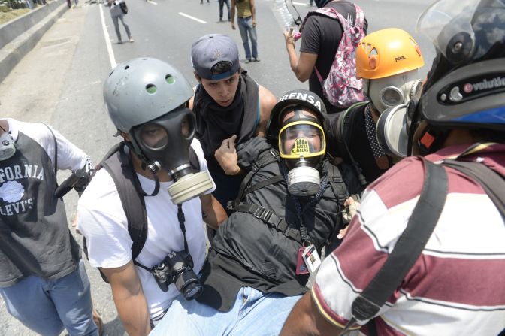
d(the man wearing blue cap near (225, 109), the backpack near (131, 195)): 0.6 m
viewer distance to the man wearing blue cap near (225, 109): 1.8 m
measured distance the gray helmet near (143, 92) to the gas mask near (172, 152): 0.2 m
